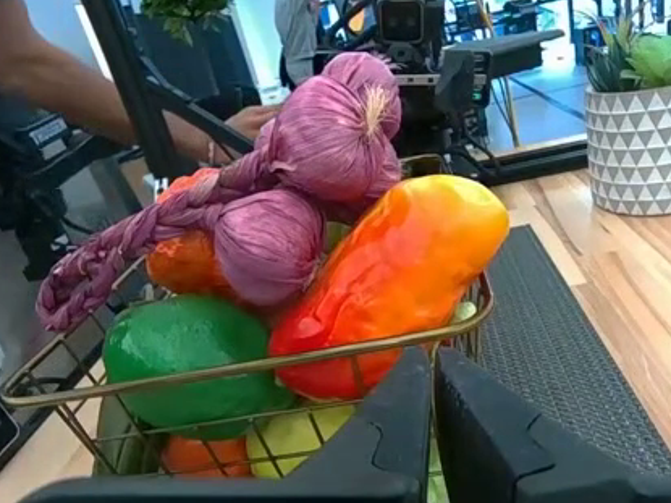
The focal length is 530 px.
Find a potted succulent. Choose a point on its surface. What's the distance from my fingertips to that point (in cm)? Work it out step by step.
Where the fingertips would meet: at (433, 366), depth ≈ 10.9 cm
Potted succulent: at (657, 76), depth ≈ 48.6 cm
Ahead = object depth − fingertip depth = 48.6 − 10.9 = 37.7 cm
Right of the fingertips ≈ 24.6 cm
Down from the fingertips ≈ -20.5 cm
Distance = √(ahead² + right² + down²) = √(37.7² + 24.6² + (-20.5)²) = 49.5 cm
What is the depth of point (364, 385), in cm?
22.5
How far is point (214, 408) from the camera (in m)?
0.23
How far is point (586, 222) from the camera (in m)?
0.55
